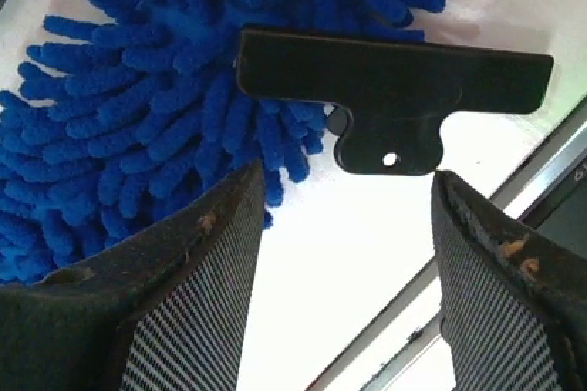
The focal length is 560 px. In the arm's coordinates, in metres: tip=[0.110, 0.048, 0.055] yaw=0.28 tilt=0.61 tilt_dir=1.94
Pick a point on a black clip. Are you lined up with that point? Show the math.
Black clip: pixel (398, 90)
Going straight down, the gripper lands at: (354, 148)
Offset right in the image ~ 0.013 m
Offset up in the image ~ 0.018 m
Image right, in the arm's axes = (cos(yaw), sin(yaw)) = (cos(0.28), sin(0.28)) = (0.961, 0.276)
Image up, in the arm's axes = (-sin(yaw), cos(yaw)) = (-0.276, 0.961)
Move = offset right * image right + offset up * image up = 0.013 * (0.961, 0.276) + 0.018 * (-0.276, 0.961) = (0.008, 0.021) m
Target = tip + move = (0.110, 0.048) + (0.008, 0.021) = (0.118, 0.069) m
Length of the move = sqrt(0.008**2 + 0.021**2) = 0.022 m
Lined up (within 0.02 m)? 0.022 >= 0.02, so no
